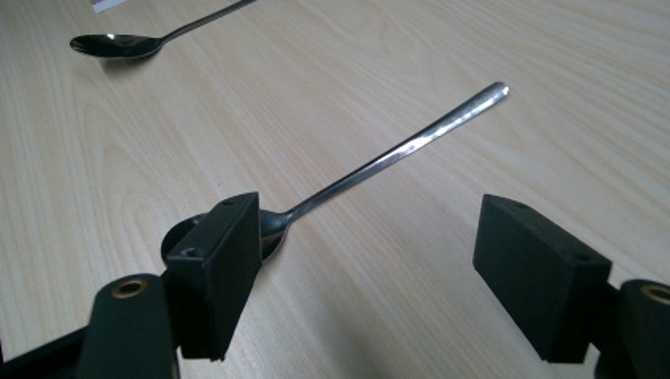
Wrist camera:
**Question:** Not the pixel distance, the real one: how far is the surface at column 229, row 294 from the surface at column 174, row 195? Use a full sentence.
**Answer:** The distance from the surface at column 229, row 294 to the surface at column 174, row 195 is 116 millimeters.

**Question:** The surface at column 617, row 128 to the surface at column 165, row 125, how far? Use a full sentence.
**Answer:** Measured point to point, the surface at column 617, row 128 and the surface at column 165, row 125 are 237 millimeters apart.

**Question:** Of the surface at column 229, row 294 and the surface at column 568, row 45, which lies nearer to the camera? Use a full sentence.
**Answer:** In the depth comparison of the surface at column 229, row 294 and the surface at column 568, row 45, the closer one is the surface at column 229, row 294.

